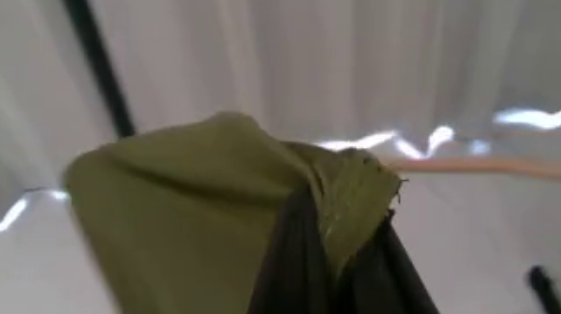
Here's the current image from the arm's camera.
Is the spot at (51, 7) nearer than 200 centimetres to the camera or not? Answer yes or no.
Yes.
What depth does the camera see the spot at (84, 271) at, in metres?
1.45 metres from the camera.
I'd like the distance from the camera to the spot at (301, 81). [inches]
That's 59 inches.
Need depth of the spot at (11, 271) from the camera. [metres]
1.46 metres.
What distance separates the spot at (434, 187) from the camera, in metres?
I'd estimate 1.53 metres.
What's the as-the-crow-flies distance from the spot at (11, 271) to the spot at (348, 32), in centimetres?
It comes to 106 centimetres.
